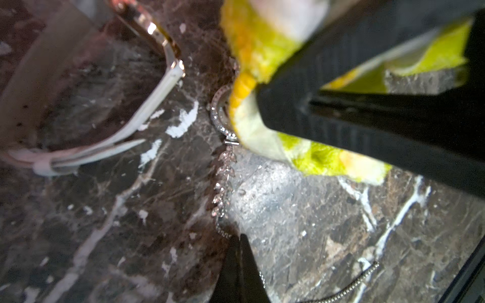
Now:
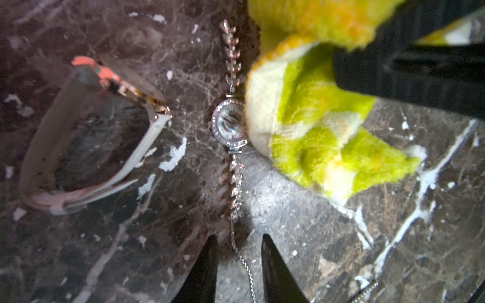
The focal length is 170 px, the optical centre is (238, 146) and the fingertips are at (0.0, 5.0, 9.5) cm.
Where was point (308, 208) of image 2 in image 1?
[319, 187]
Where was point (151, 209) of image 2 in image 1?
[155, 180]
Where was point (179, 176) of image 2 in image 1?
[189, 144]
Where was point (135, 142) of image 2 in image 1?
[140, 99]
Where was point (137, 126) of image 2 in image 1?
[142, 82]
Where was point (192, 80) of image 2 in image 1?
[208, 38]
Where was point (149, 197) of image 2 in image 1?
[153, 166]
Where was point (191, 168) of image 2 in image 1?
[202, 136]
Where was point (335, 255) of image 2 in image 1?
[341, 236]
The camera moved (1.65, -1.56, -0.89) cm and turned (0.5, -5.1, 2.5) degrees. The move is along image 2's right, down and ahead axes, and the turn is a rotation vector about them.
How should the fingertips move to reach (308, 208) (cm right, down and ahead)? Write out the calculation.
In image 1: (319, 187)
Lens distortion: small
Corrected for the turn = (319, 187) rotated by (-0.5, 5.1, -2.5) degrees = (341, 187)
Parallax in x = 341 - 308 = 33 px
Pixels from centre = 341 - 238 = 103 px
Depth = (focal length * move right - pixels from centre * move ahead) / parallax = (170 * 1.65 - 103 * (-0.89)) / 33 = (280.5 - (-91.67)) / 33 = 372.17 / 33 = 11.3 cm
Right of the camera ~ 4.7 cm
Down from the camera ~ 3.8 cm
Offset = (right, down, depth) - fingertips = (4.7, 3.8, 11.3) - (0.0, 5.0, 9.5) = (4.7, -1.2, 1.8) cm
Would the fingertips close on that exact spot? no
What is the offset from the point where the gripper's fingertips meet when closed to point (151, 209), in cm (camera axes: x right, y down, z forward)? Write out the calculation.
In image 1: (155, 180)
Lens distortion: small, but non-square pixels can throw off triangulation
Depth ~ 9.7 cm
Right of the camera ~ -5.0 cm
Down from the camera ~ 3.4 cm
Offset = (right, down, depth) - fingertips = (-5.0, 3.4, 9.7) - (0.0, 5.0, 9.5) = (-5.0, -1.6, 0.2) cm
Would the fingertips close on that exact spot? maybe
